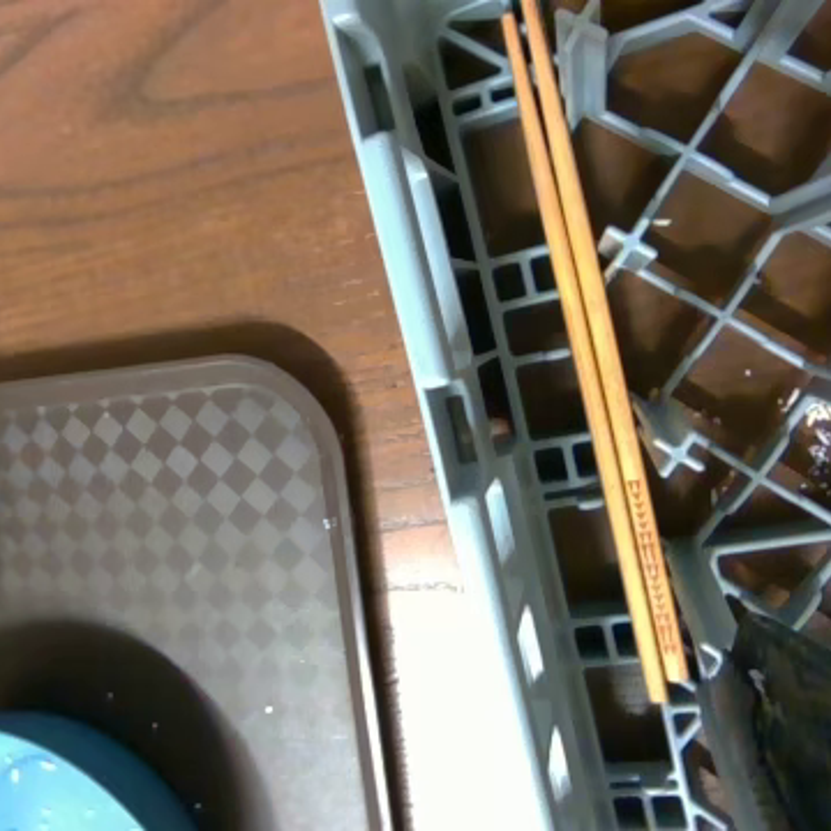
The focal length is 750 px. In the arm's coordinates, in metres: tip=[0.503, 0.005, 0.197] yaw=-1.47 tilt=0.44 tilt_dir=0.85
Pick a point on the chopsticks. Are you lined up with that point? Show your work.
Chopsticks: at (601, 372)
Spot straight below the gripper: (463, 505)
Offset right in the picture ≈ 0.033 m
Offset up in the picture ≈ 0.031 m
Picture right, in the arm's axes = (cos(yaw), sin(yaw)) = (cos(-1.47), sin(-1.47)) = (0.101, -0.995)
Picture up, in the arm's axes = (-sin(yaw), cos(yaw)) = (0.995, 0.101)
Move = offset right * picture right + offset up * picture up = 0.033 * (0.101, -0.995) + 0.031 * (0.995, 0.101) = (0.034, -0.030) m
Goal = tip + move = (0.503, 0.005) + (0.034, -0.030) = (0.537, -0.025) m
Length of the move = sqrt(0.034^2 + (-0.030)^2) = 0.045 m
Lined up (within 0.02 m)? 0.045 >= 0.02, so no
